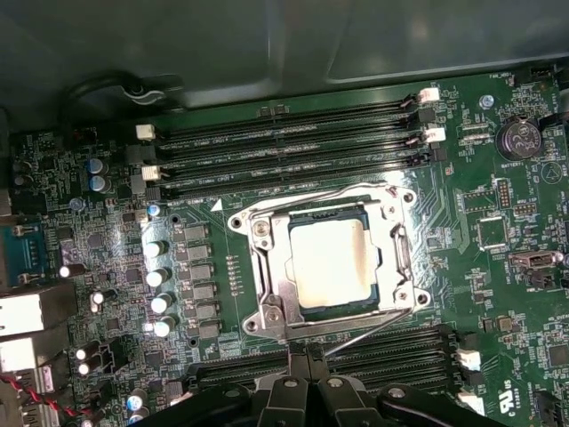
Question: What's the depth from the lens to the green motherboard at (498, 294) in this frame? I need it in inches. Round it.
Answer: 8 inches

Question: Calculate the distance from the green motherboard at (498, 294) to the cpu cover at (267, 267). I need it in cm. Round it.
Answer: 13 centimeters

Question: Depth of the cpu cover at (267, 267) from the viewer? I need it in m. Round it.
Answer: 0.18 meters

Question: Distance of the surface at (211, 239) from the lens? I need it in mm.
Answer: 188 millimeters

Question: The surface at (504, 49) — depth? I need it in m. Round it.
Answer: 0.17 meters

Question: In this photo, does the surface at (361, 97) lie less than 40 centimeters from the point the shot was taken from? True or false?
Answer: true

